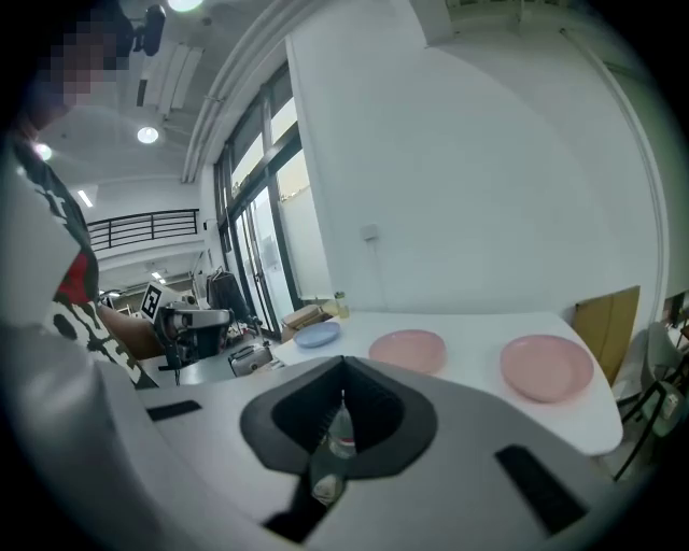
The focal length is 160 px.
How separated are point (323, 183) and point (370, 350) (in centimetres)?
109.6

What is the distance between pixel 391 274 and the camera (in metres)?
0.936

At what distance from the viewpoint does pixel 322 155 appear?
101.6 cm

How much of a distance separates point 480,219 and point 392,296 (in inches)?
24.76

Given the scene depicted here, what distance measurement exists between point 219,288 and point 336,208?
2.916m

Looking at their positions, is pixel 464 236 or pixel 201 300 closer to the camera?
pixel 464 236

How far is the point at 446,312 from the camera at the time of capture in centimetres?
78.7

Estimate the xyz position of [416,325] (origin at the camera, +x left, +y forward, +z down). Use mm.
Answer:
(-317, 703, 223)

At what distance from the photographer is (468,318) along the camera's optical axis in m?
0.618

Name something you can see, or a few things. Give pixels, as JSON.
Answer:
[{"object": "blue plate", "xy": [318, 336]}]

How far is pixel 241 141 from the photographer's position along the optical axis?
92.37 inches

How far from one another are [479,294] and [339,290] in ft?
2.835

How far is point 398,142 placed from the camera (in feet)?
2.379

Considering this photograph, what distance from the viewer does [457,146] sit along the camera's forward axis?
578 millimetres

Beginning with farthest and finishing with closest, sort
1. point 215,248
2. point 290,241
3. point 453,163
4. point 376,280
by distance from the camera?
point 215,248
point 290,241
point 376,280
point 453,163

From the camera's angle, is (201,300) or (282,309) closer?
(282,309)

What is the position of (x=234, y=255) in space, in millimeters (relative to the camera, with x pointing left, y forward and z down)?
(2324, 2939, -446)

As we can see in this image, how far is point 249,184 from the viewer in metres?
2.070
